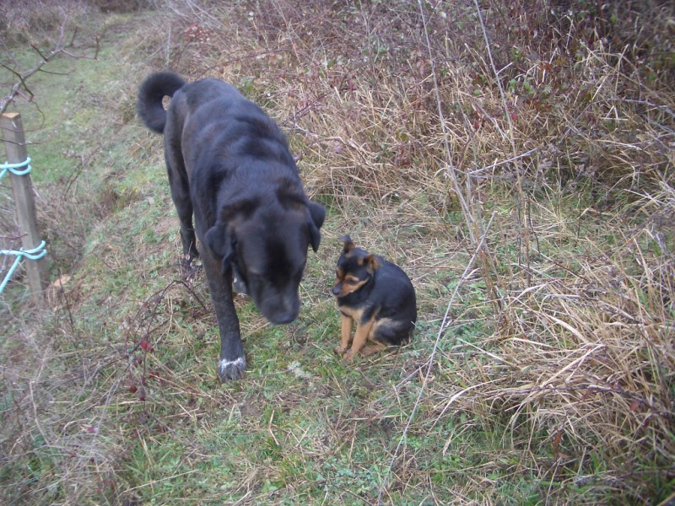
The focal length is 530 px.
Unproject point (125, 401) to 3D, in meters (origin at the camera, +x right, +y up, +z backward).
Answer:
(-1.30, -0.91, -3.23)

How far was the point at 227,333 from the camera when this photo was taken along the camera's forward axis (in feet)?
11.5

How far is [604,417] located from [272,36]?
253 inches

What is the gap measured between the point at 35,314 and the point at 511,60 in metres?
4.77

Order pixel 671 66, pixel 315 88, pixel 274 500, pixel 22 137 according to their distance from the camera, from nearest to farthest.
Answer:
1. pixel 274 500
2. pixel 671 66
3. pixel 22 137
4. pixel 315 88

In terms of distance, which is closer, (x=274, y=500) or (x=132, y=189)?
(x=274, y=500)

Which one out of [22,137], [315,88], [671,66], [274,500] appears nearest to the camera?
[274,500]

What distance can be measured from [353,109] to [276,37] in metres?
2.77

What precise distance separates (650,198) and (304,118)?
3.36 metres

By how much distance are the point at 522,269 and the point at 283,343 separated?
1668mm

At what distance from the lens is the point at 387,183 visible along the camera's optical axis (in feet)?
15.7

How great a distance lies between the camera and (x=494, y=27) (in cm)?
494

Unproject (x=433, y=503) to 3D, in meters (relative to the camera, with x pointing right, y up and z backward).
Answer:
(0.47, -1.23, -2.59)

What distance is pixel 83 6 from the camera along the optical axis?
12328 mm

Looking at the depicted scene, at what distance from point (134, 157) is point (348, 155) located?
3.86 metres

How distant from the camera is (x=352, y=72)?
5.51 m

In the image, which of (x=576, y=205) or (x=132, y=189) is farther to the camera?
(x=132, y=189)

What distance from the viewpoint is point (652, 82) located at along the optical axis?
13.1 feet

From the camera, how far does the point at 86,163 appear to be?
300 inches

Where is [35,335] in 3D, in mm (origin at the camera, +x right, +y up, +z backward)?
(-2283, -621, -3980)

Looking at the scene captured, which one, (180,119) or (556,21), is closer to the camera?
(180,119)

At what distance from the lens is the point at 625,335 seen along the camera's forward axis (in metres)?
2.61

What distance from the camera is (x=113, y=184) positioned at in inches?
267
